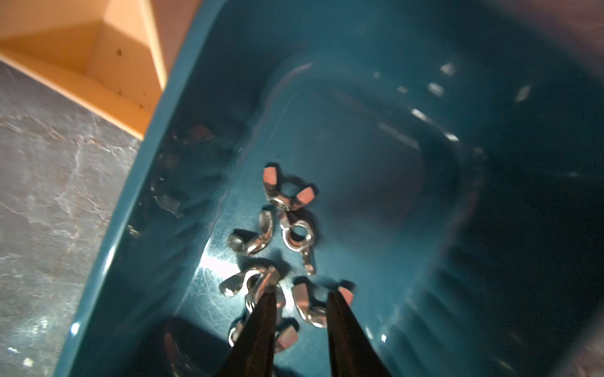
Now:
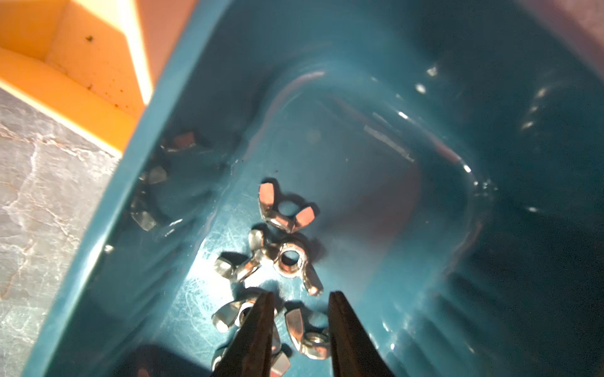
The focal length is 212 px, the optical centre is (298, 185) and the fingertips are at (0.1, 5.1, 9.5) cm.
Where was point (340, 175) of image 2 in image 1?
[337, 158]
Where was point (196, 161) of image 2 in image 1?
[206, 145]
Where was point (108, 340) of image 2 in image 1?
[133, 309]
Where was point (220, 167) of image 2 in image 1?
[227, 154]
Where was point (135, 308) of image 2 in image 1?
[155, 281]
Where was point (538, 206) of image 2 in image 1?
[531, 170]
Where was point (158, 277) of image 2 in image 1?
[176, 252]
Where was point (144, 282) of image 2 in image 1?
[164, 257]
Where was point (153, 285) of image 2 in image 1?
[175, 259]
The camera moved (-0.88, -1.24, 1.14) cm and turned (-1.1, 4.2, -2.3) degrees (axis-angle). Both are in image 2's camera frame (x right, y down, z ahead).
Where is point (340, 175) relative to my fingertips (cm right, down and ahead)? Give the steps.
Same point in image 1: (337, 158)
Lens distortion: small, but non-square pixels can throw off triangulation
Estimated depth ≈ 11.9 cm
Right of the camera = (x − centre x) × depth ÷ focal length = (340 − 298) × 11.9 ÷ 212 = 2.4 cm
Down from the camera = (y − centre y) × depth ÷ focal length = (175 − 185) × 11.9 ÷ 212 = -0.6 cm
From the fingertips = (right, down, depth) − fingertips = (2.4, -0.6, 11.9) − (0.1, 5.1, 9.5) = (2.3, -5.7, 2.4) cm
If I closed now, would that point be between the fingertips? no
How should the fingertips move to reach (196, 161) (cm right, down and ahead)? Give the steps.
Same point in image 1: (206, 145)
Lens distortion: small, but non-square pixels can throw off triangulation
Estimated depth ≈ 8.0 cm
Right of the camera = (x − centre x) × depth ÷ focal length = (196 − 298) × 8.0 ÷ 212 = -3.8 cm
Down from the camera = (y − centre y) × depth ÷ focal length = (161 − 185) × 8.0 ÷ 212 = -0.9 cm
From the fingertips = (right, down, depth) − fingertips = (-3.8, -0.9, 8.0) − (0.1, 5.1, 9.5) = (-3.9, -6.0, -1.5) cm
If I closed now, would that point be between the fingertips? no
